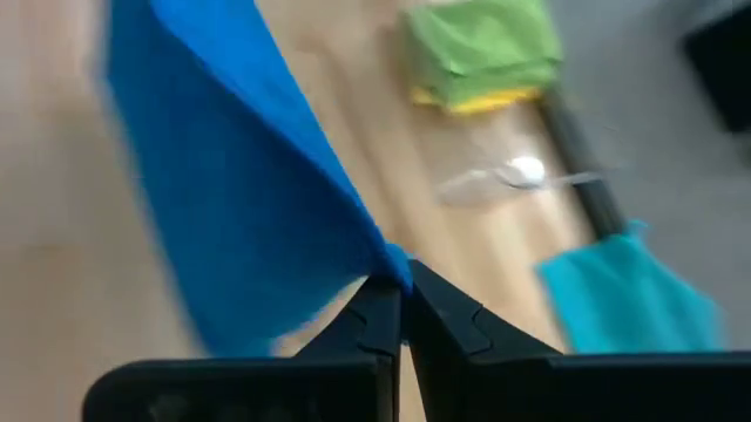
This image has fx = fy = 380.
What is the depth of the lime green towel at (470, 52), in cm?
39.0
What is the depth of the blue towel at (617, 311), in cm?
42.1
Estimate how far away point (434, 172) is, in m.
0.409
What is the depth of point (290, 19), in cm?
39.7
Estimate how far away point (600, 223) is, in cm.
45.9
